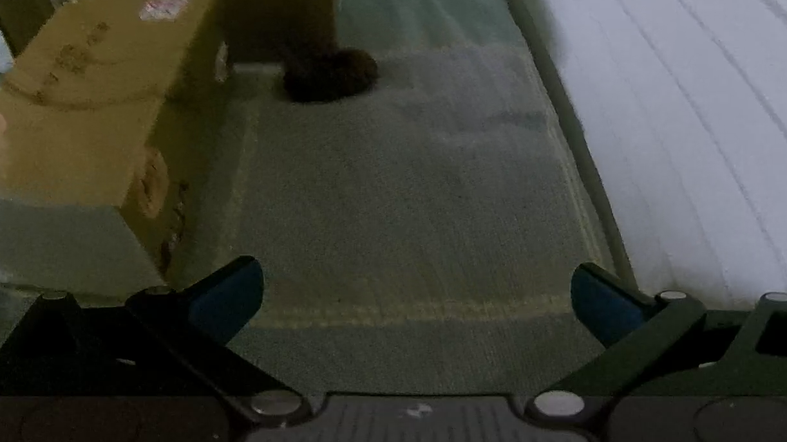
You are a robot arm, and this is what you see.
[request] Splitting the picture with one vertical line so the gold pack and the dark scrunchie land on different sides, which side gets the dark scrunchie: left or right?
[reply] right
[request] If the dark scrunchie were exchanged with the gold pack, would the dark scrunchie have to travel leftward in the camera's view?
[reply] yes
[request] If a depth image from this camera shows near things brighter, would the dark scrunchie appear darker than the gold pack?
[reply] yes
